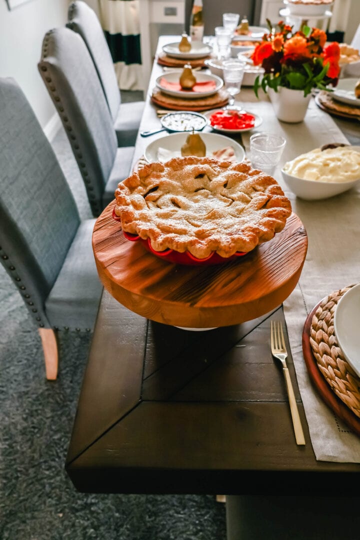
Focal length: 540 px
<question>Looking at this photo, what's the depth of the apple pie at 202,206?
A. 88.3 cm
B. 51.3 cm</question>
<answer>A</answer>
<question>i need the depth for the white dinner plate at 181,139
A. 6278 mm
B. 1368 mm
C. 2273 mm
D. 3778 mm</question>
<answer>B</answer>
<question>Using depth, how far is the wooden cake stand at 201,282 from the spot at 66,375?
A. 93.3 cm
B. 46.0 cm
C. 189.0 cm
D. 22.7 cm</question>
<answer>A</answer>
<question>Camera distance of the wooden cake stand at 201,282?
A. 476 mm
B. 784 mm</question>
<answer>B</answer>
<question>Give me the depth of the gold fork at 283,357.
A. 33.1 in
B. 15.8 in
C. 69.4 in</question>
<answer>A</answer>
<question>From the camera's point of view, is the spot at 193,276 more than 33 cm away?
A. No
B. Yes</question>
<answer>B</answer>
